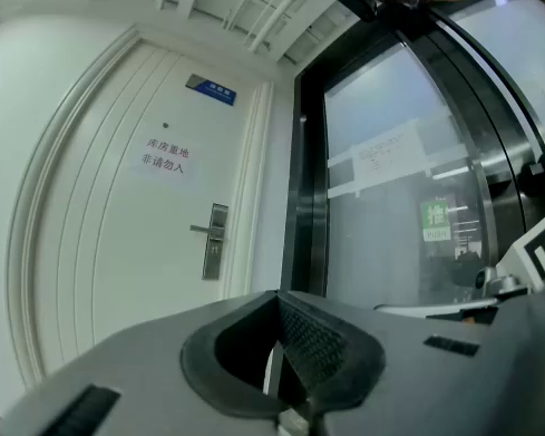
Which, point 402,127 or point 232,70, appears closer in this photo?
point 402,127

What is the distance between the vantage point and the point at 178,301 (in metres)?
0.60

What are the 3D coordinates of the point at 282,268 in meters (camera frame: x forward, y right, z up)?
(0.860, 0.052, -0.263)

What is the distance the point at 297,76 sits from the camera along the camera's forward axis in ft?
4.11

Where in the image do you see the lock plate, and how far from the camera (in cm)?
(213, 242), 71.5 cm

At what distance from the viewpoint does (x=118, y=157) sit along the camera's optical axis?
0.53 m

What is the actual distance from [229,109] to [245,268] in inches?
34.56

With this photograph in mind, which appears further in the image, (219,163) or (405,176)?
(219,163)

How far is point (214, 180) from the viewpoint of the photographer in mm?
764

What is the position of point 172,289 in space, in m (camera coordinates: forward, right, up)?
(0.592, -0.403, -0.290)

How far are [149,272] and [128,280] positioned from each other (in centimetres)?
8.9

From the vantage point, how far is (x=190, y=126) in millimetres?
722

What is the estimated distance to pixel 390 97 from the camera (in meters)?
0.65

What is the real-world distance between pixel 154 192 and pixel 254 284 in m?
0.61

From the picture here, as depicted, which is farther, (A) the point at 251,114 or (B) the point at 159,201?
(A) the point at 251,114

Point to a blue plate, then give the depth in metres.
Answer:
(211,90), 0.809 metres

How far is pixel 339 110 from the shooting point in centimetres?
93.1

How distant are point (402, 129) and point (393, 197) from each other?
331 mm

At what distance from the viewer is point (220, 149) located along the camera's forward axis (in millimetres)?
801
